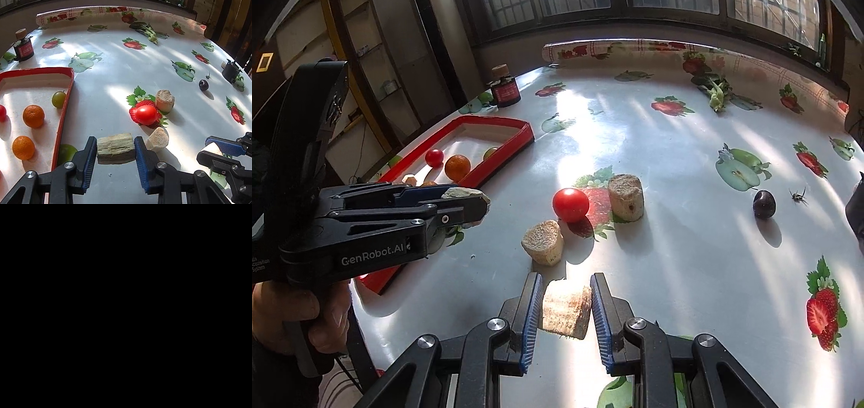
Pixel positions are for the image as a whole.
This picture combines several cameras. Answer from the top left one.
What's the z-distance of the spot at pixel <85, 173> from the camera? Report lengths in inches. 2.8 in
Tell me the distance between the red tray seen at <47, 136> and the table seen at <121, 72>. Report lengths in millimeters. 201 mm
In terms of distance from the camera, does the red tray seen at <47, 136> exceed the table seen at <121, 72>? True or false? false
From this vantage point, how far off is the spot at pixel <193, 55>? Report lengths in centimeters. 43.1 cm
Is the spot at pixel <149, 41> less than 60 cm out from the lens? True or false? true
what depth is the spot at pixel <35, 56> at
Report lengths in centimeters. 30.9 cm
